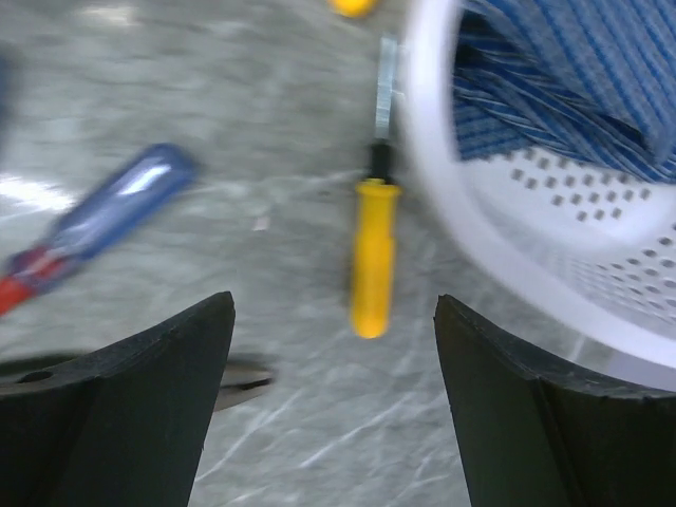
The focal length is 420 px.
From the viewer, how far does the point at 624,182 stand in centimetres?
23.7

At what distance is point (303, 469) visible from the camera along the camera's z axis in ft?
0.84

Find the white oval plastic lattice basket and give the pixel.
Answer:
(476,249)

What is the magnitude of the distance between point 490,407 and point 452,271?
0.486ft

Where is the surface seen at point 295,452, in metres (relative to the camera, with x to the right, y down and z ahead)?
(-0.031, 0.122, 0.250)

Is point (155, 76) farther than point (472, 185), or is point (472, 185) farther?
point (472, 185)

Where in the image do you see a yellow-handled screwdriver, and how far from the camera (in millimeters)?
(370,259), 202 millimeters

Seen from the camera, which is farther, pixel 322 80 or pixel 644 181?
pixel 644 181

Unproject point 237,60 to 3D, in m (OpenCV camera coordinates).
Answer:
(-0.045, -0.079, 0.172)

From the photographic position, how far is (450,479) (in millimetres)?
294

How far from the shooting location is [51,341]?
19.2 centimetres

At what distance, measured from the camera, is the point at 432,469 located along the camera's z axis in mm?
286

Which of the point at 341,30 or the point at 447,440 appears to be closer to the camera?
the point at 341,30

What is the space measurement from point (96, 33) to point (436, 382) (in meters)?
0.25

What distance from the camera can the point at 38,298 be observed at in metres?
0.18

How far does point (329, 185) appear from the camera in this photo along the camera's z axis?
200mm

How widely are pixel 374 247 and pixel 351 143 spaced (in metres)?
0.05

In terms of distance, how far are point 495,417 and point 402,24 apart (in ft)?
0.55

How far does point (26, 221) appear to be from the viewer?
17.3 centimetres
